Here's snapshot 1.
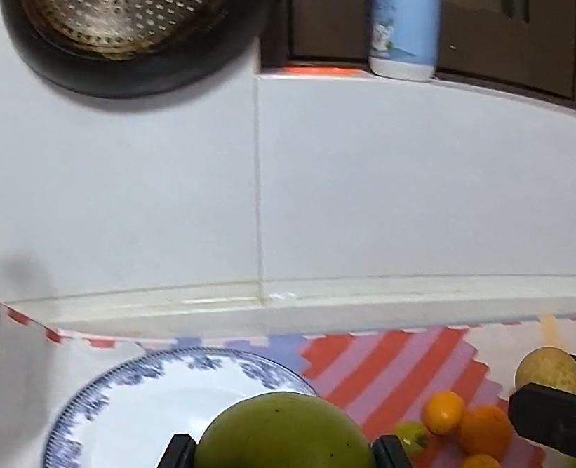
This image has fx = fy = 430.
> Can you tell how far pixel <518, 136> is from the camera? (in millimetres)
373
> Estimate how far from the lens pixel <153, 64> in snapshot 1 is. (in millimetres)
293
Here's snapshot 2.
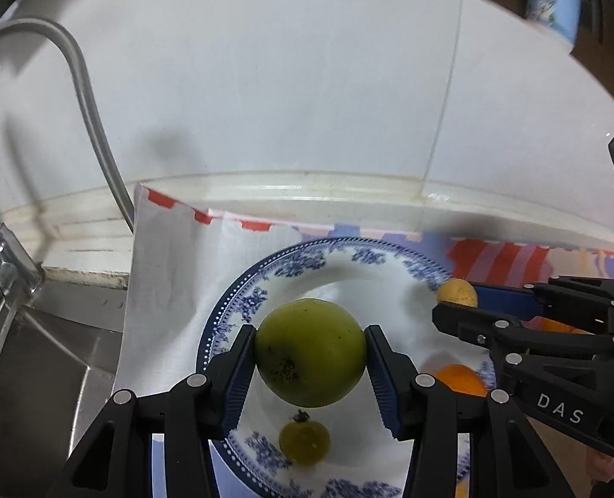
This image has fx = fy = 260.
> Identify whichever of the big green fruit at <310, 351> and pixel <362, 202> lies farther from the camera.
pixel <362, 202>
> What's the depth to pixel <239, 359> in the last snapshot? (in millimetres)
87
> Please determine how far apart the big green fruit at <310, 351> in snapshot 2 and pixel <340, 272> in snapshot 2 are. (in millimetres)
132
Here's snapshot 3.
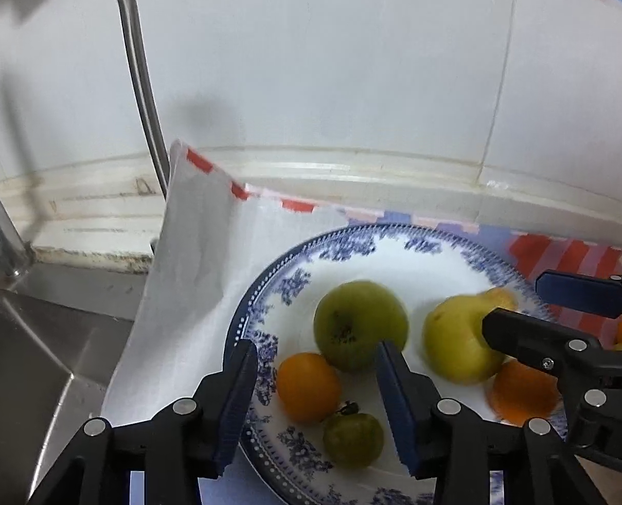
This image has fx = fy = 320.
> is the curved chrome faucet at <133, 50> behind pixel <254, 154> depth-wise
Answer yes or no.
no
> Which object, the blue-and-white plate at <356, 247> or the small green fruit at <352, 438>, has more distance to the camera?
blue-and-white plate
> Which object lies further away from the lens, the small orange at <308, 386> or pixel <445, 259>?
pixel <445, 259>
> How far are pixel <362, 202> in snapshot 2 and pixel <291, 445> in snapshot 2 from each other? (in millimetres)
199
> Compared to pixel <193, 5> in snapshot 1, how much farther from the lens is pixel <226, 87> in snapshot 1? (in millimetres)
66
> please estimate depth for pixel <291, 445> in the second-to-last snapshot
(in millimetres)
111
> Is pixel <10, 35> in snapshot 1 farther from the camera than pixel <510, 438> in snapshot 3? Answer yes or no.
yes
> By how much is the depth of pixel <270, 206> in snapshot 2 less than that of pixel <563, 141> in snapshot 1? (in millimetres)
141
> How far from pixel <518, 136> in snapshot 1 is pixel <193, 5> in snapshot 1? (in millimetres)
308
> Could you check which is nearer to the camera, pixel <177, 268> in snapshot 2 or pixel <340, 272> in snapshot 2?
pixel <177, 268> in snapshot 2
